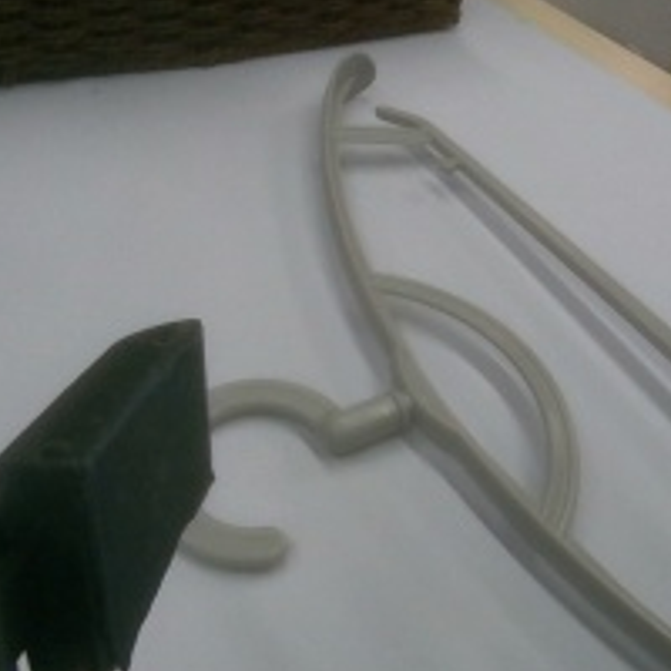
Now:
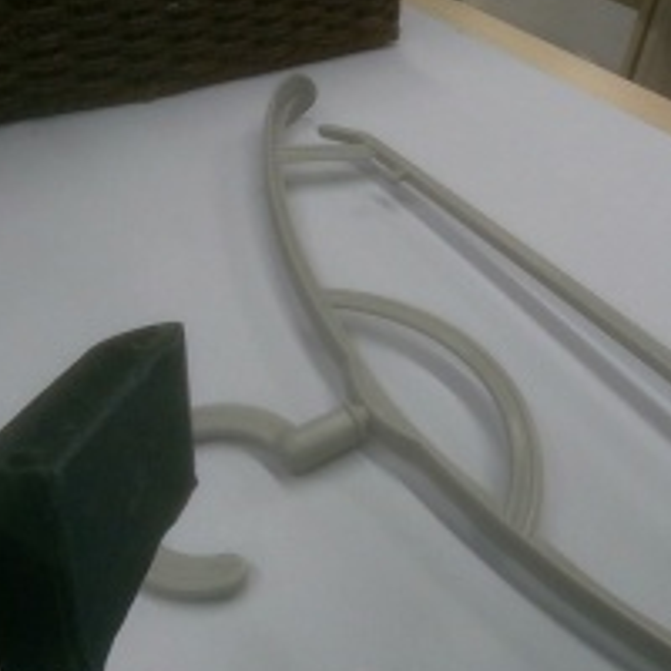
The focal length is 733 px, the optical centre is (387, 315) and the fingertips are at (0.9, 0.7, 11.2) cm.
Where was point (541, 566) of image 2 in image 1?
[570, 566]
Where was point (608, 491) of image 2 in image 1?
[641, 497]
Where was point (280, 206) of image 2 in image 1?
[334, 185]
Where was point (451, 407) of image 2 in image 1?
[491, 401]
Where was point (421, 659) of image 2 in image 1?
[449, 647]
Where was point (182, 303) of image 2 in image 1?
[234, 276]
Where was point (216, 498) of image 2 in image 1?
[259, 470]
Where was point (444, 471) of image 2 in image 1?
[482, 465]
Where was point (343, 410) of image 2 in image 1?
[388, 397]
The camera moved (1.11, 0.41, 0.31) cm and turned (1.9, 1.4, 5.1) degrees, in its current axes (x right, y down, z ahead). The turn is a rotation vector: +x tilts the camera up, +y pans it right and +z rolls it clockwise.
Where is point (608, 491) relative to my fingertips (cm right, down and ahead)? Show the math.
Same point in image 1: (641, 497)
Lens distortion: small
Without the rotation = (641, 497) rotated by (-1.9, -1.4, -5.1) degrees = (639, 499)
Shift in x = 639 - 608 = 31 px
Pixels from centre = 639 - 387 = 252 px
Depth = (focal length * move right - pixels from centre * move ahead) / shift = (733 * 1.11 - 252 * 0.31) / 31 = (813.63 - 78.12) / 31 = 735.51 / 31 = 23.7 cm
Right of the camera = (x - centre x) * depth / focal length = (608 - 387) * 23.7 / 733 = 7.1 cm
Down from the camera = (y - centre y) * depth / focal length = (491 - 315) * 23.7 / 733 = 5.7 cm
Offset = (right, down, depth) - fingertips = (7.1, 5.7, 23.7) - (0.9, 0.7, 11.2) = (6.2, 5.0, 12.5) cm
Would the fingertips close on that exact spot? no
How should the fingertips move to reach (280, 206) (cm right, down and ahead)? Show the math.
Same point in image 1: (334, 185)
Lens distortion: small
Without the rotation = (334, 185) rotated by (-1.9, -1.4, -5.1) degrees = (306, 216)
Shift in x = 306 - 280 = 26 px
Pixels from centre = 306 - 387 = -81 px
Depth = (focal length * move right - pixels from centre * move ahead) / shift = (733 * 1.11 - (-81) * 0.31) / 26 = (813.63 - (-25.11)) / 26 = 838.74 / 26 = 32.3 cm
Right of the camera = (x - centre x) * depth / focal length = (280 - 387) * 32.3 / 733 = -4.7 cm
Down from the camera = (y - centre y) * depth / focal length = (206 - 315) * 32.3 / 733 = -4.8 cm
Offset = (right, down, depth) - fingertips = (-4.7, -4.8, 32.3) - (0.9, 0.7, 11.2) = (-5.6, -5.5, 21.1) cm
Would the fingertips close on that exact spot? no
